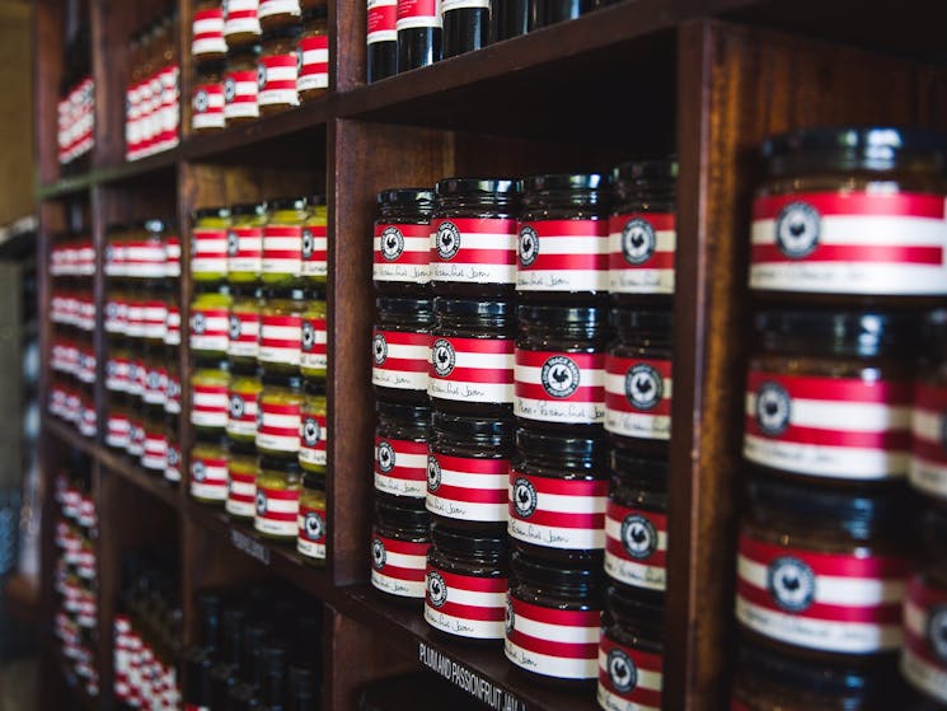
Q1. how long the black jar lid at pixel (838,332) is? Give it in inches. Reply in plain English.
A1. In the real world, the longest dimension of the black jar lid at pixel (838,332) is about 3.1in.

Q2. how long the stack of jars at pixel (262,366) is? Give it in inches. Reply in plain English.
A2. In the real world, the longest dimension of the stack of jars at pixel (262,366) is about 11.0in.

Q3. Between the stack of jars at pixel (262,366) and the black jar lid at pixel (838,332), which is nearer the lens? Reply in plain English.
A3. Of the two, the black jar lid at pixel (838,332) and the stack of jars at pixel (262,366), the one nearest the camera is the black jar lid.

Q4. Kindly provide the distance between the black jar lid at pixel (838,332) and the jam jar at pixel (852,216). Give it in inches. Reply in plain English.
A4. The black jar lid at pixel (838,332) and the jam jar at pixel (852,216) are 2.2in apart.

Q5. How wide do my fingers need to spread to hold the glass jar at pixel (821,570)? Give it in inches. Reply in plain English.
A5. The breadth of the glass jar at pixel (821,570) is about 3.8in.

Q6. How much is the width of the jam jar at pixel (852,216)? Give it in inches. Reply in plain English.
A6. The width of the jam jar at pixel (852,216) is 3.3in.

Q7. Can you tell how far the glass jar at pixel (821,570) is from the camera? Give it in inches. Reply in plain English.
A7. Measured from the camera, the glass jar at pixel (821,570) is 28.0in away.

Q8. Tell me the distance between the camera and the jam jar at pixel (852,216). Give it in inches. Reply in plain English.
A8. The camera sees the jam jar at pixel (852,216) at a depth of 27.5in.

